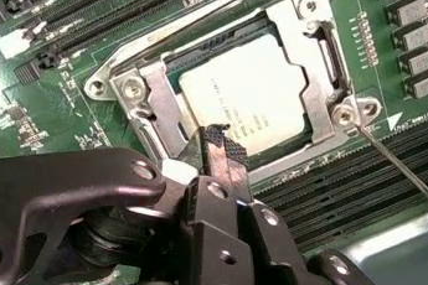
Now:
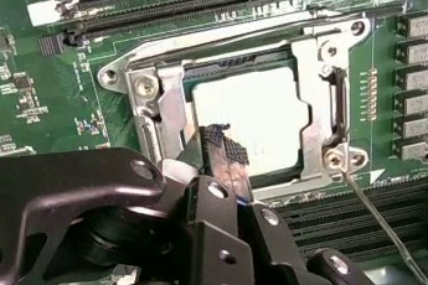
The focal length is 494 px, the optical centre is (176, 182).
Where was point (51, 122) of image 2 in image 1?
[53, 144]
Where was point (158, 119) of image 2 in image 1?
[153, 117]
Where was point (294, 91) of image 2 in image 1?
[282, 56]
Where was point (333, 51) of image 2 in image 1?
[312, 6]
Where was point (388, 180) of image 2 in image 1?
[409, 122]
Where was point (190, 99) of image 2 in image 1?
[179, 91]
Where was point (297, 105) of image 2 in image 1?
[289, 70]
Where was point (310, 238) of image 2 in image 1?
[340, 200]
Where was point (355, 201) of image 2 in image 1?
[377, 152]
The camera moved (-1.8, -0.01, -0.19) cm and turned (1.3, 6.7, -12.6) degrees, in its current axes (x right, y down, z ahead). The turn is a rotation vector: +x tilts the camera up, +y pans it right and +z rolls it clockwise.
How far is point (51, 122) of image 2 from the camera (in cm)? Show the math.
Same point in image 1: (53, 144)
Lens distortion: small
Without the rotation = (53, 144) rotated by (-1.3, -6.7, 12.6) degrees = (1, 121)
Parallax in x = 1 - 51 = -50 px
Pixels from centre = 1 - 176 = -175 px
Depth = (focal length * move right - pixels from centre * move ahead) / parallax = (494 * (-1.8) - (-175) * (-0.19)) / (-50) = (-889.2 - 33.25) / (-50) = -922.45 / (-50) = 18.4 cm
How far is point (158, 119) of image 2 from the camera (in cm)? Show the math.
Same point in image 1: (153, 117)
Lens distortion: small
Without the rotation = (153, 117) rotated by (-1.3, -6.7, 12.6) degrees = (109, 118)
Parallax in x = 109 - 158 = -49 px
Pixels from centre = 109 - 176 = -67 px
Depth = (focal length * move right - pixels from centre * move ahead) / parallax = (494 * (-1.8) - (-67) * (-0.19)) / (-49) = (-889.2 - 12.73) / (-49) = -901.93 / (-49) = 18.4 cm
